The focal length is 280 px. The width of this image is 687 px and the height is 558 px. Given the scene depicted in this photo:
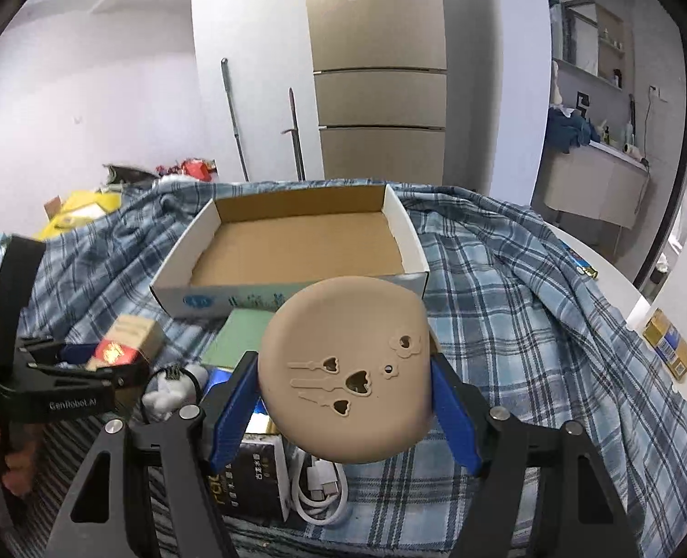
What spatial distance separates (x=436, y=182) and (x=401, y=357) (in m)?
1.166

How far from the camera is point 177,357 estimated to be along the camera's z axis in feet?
0.646

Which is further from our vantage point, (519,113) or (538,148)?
(538,148)

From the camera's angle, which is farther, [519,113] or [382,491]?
[519,113]

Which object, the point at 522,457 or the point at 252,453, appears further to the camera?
the point at 252,453

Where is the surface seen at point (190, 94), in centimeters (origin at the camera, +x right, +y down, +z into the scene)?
(-177.9, -216.8, 240.4)

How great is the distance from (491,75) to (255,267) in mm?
1349

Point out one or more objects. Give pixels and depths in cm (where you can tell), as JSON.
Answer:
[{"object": "black carton", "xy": [250, 475], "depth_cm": 10.8}, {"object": "open cardboard box", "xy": [297, 252], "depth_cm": 30.3}, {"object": "white cable", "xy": [319, 484]}]

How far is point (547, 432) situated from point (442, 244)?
0.882ft

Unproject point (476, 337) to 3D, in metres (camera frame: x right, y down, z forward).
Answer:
(0.107, 0.047, 0.205)

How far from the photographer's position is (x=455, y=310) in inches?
9.07

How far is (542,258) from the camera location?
23.1cm

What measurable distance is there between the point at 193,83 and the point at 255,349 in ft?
11.970

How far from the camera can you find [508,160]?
40.27 inches

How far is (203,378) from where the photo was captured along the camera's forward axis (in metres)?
0.169

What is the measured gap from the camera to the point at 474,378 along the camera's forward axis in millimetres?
177

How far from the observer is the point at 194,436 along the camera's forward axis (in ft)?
0.205

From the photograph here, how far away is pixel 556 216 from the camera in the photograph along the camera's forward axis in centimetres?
145.6
